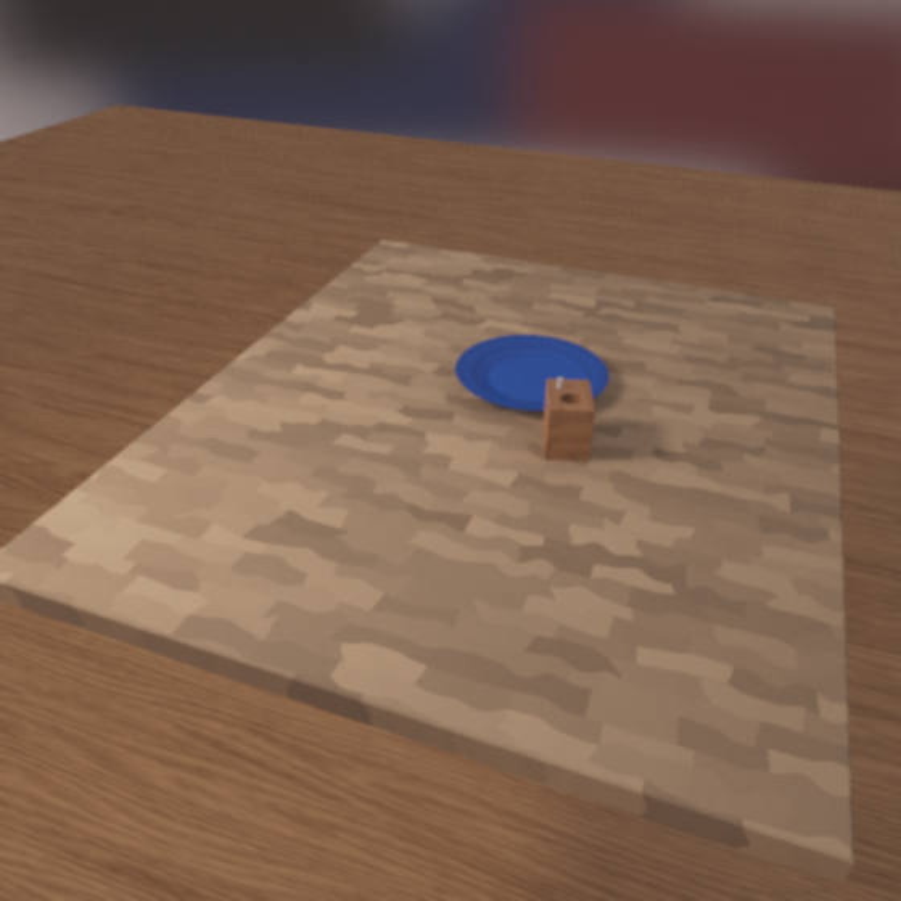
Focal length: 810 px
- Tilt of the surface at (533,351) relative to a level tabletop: 17 degrees
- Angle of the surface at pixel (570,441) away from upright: 0 degrees
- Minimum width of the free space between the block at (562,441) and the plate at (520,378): 9 mm
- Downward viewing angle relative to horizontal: 35 degrees
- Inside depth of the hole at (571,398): 8 mm
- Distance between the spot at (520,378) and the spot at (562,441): 167 mm
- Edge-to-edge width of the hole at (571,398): 23 mm
